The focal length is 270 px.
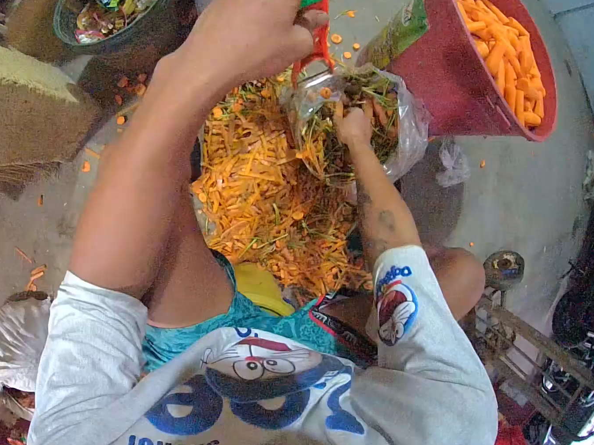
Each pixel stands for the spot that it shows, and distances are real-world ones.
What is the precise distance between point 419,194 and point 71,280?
98.6 centimetres

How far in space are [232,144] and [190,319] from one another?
48.3 cm

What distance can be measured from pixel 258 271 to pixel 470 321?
1.200 metres

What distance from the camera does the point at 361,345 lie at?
0.418 metres

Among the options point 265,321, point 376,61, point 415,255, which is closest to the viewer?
point 415,255

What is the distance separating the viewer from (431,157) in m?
0.892

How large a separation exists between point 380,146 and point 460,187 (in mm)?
553

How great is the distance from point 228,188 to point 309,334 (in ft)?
1.450

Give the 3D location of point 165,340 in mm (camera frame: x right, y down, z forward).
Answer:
(-190, 180, 342)

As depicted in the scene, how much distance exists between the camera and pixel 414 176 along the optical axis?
0.890 m

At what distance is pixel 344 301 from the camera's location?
0.510m

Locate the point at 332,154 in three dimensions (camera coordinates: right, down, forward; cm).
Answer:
(9.3, -17.1, 66.8)

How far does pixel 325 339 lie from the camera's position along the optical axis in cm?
45.7

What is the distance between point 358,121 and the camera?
544mm

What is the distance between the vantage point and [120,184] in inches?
6.61

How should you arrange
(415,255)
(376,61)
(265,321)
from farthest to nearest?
(376,61), (265,321), (415,255)

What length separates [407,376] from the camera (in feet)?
0.727

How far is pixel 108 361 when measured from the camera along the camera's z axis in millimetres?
162

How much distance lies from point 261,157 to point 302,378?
1.775ft

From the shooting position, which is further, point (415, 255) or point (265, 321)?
point (265, 321)

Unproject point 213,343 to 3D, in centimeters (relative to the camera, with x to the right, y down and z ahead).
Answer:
(-10.7, 16.4, 32.8)

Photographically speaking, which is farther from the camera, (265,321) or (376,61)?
(376,61)
